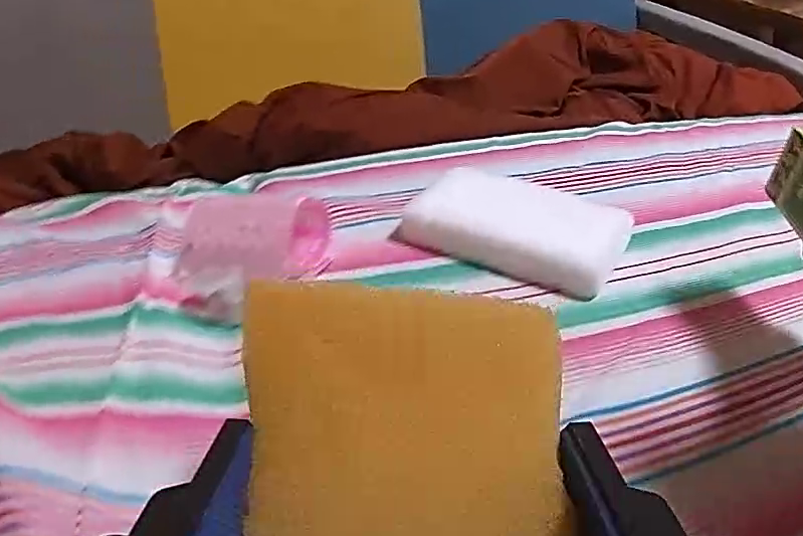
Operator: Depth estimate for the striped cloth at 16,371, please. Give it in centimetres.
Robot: About 21.7 centimetres.
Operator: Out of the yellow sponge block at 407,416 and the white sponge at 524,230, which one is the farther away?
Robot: The white sponge.
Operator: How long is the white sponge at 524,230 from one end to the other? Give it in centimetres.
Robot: About 9.5 centimetres.
